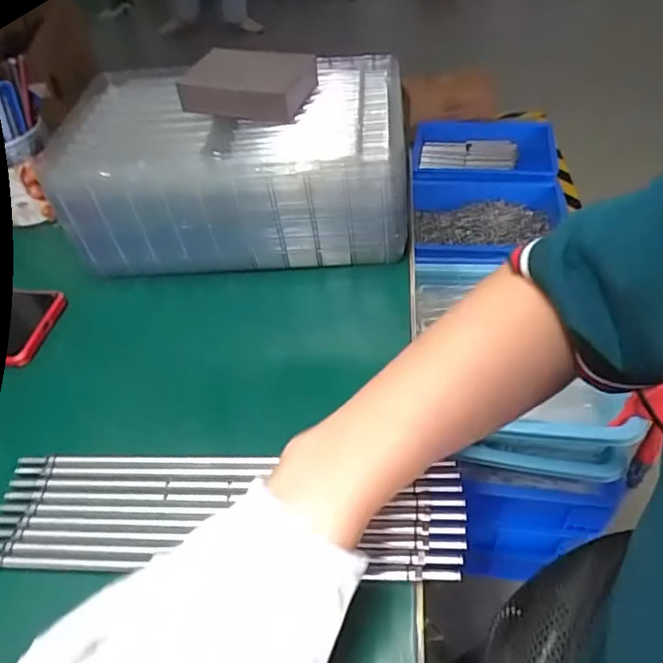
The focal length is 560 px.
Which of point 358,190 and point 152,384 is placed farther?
point 152,384

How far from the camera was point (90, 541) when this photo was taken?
320 mm

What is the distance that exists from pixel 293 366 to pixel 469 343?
10.79 inches

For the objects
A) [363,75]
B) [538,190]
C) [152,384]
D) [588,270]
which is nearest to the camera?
[588,270]

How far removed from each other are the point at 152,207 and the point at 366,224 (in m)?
0.167

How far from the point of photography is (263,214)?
43.2 cm

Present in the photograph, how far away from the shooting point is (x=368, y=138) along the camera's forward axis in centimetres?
41.9

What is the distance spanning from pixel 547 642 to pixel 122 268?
415 mm

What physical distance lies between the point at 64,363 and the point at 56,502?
8.59 inches

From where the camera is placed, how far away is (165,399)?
22.10 inches

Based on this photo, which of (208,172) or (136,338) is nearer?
(208,172)

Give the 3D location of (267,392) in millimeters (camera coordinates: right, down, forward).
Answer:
(-64, 61, 559)

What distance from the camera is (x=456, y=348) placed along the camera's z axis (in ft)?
0.962

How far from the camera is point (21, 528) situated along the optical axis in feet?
1.085

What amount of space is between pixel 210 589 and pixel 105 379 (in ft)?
1.137

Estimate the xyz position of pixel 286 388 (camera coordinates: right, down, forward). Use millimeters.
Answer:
(-45, 57, 557)

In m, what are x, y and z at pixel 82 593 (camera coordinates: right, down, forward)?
(-0.135, 0.143, 0.303)

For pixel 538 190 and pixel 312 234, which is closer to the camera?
pixel 312 234

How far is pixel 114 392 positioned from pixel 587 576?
436mm

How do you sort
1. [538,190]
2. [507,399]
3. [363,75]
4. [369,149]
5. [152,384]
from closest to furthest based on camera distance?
[507,399], [369,149], [363,75], [152,384], [538,190]

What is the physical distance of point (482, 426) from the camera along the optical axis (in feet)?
0.973

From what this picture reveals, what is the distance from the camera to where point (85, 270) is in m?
0.475

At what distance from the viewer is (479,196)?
1.492 meters
